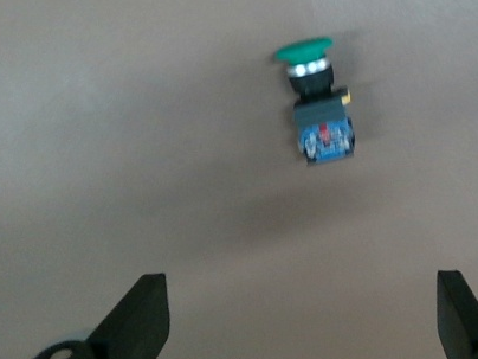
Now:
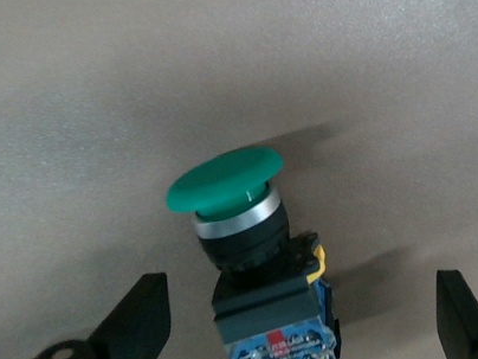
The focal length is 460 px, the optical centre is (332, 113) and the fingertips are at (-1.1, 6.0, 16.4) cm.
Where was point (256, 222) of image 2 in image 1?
[317, 69]
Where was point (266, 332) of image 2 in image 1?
[319, 123]
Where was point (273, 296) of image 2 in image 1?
[323, 107]
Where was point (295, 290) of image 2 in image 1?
[334, 104]
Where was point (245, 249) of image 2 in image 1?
[311, 82]
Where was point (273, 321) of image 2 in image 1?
[322, 118]
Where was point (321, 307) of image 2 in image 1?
[346, 117]
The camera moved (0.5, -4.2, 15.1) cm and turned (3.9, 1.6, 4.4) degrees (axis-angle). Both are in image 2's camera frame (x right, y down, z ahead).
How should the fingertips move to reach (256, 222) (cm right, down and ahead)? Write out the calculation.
In image 1: (317, 69)
Lens distortion: small
With the camera's turn undone = (317, 69) rotated by (-3.9, -1.6, -4.4) degrees = (302, 102)
Disparity in y = 102 − 222 = -120 px
Pixels from centre = 102 − 113 = -11 px
Depth = (focal length × move down − pixels from centre × move ahead) ÷ disparity = (460 × (-4.2) − (-11) × 15.1) ÷ (-120) = (-1932 − (-166.1)) ÷ (-120) = -1765.9 ÷ (-120) = 14.7 cm
Right of the camera = (x − centre x) × depth ÷ focal length = (256 − 332) × 14.7 ÷ 460 = -2.4 cm
Down from the camera = (y − centre y) × depth ÷ focal length = (222 − 113) × 14.7 ÷ 460 = 3.5 cm
From the fingertips = (right, down, depth) − fingertips = (-2.4, 3.5, 14.7) − (-1.1, 6.0, 16.4) = (-1.3, -2.5, -1.7) cm
Would closing now pinch that exact spot? no
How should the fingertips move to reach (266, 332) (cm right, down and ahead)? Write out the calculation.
In image 1: (319, 123)
Lens distortion: small
With the camera's turn undone = (319, 123) rotated by (-3.9, -1.6, -4.4) degrees = (308, 156)
Disparity in y = 156 − 332 = -176 px
Pixels from centre = 156 − 113 = 43 px
Depth = (focal length × move down − pixels from centre × move ahead) ÷ disparity = (460 × (-4.2) − 43 × 15.1) ÷ (-176) = (-1932 − 649.3) ÷ (-176) = -2581.3 ÷ (-176) = 14.7 cm
Right of the camera = (x − centre x) × depth ÷ focal length = (266 − 332) × 14.7 ÷ 460 = -2.1 cm
Down from the camera = (y − centre y) × depth ÷ focal length = (332 − 113) × 14.7 ÷ 460 = 7.0 cm
From the fingertips = (right, down, depth) − fingertips = (-2.1, 7.0, 14.7) − (-1.1, 6.0, 16.4) = (-1.0, 1.0, -1.7) cm
Would closing now pinch that exact spot? yes
